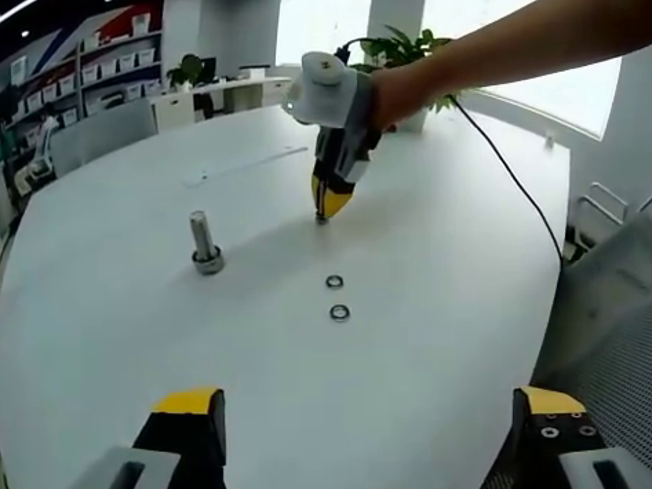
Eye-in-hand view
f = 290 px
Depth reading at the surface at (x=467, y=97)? 2.041 metres
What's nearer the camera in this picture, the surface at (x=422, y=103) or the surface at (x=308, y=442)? the surface at (x=308, y=442)
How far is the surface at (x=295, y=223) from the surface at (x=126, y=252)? 0.242 metres
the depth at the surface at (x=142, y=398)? 0.177 metres
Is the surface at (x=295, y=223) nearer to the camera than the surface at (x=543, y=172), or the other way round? the surface at (x=295, y=223)
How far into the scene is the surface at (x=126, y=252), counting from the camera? 0.331 metres
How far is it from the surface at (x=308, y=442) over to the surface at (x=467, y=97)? 2.627 metres
